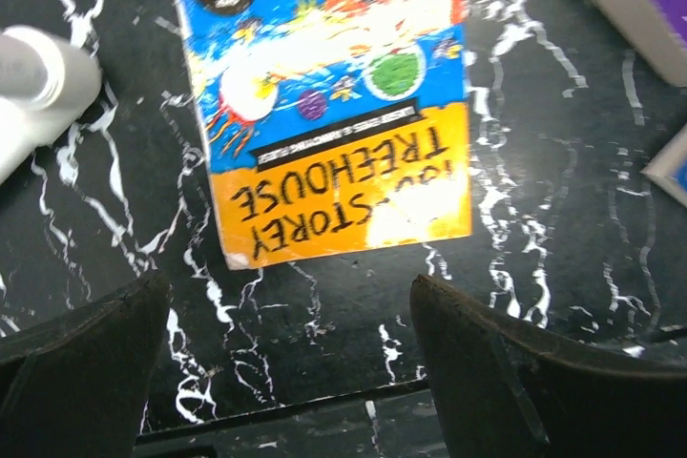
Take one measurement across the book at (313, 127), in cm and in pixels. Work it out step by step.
Actual size ≈ 12.9 cm
Edges: (201, 135), (467, 118)
Size in the image = √((467 - 201)² + (135 - 118)²) = 267 px
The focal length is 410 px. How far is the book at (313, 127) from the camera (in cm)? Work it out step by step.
Distance = focal length · actual size / size in the image = 410 · 12.9 / 267 = 19.8 cm
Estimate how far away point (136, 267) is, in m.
0.250
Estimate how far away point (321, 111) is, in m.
0.200
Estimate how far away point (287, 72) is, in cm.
19.5
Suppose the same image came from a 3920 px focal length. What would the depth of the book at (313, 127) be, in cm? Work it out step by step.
Distance = focal length · actual size / size in the image = 3920 · 12.9 / 267 = 189.4 cm
